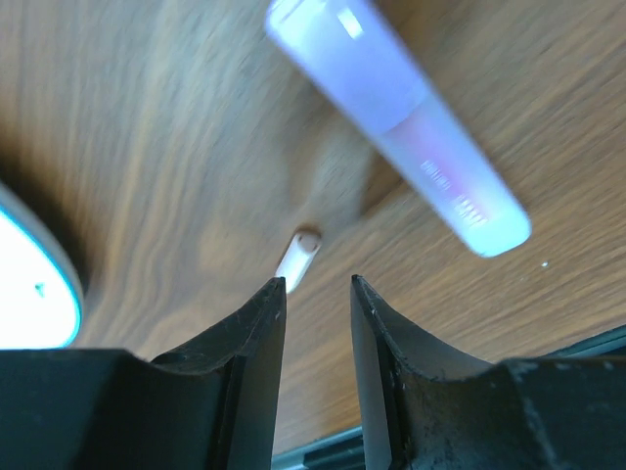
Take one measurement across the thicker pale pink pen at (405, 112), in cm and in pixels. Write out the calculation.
Real size ≈ 2.2 cm
Opposite edges: (374, 142), (433, 87)
Size in the image = √((433 − 374)² + (142 − 87)²) = 81 px
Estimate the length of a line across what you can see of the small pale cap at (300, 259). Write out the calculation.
Real size ≈ 1.2 cm
Opposite edges: (285, 251), (309, 264)
Size in the image = √((309 − 285)² + (264 − 251)²) = 27 px
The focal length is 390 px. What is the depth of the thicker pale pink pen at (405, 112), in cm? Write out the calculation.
Depth = focal length × real size / size in the image = 390 × 2.2 / 81 = 10.6 cm
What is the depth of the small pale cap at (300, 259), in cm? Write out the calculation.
Depth = focal length × real size / size in the image = 390 × 1.2 / 27 = 17.3 cm
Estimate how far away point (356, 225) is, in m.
0.163
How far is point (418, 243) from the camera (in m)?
0.166
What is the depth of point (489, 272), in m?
0.176
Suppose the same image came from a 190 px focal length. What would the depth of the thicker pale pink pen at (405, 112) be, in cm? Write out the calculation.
Depth = focal length × real size / size in the image = 190 × 2.2 / 81 = 5.2 cm
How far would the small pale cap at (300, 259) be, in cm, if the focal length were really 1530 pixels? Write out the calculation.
Depth = focal length × real size / size in the image = 1530 × 1.2 / 27 = 68.0 cm
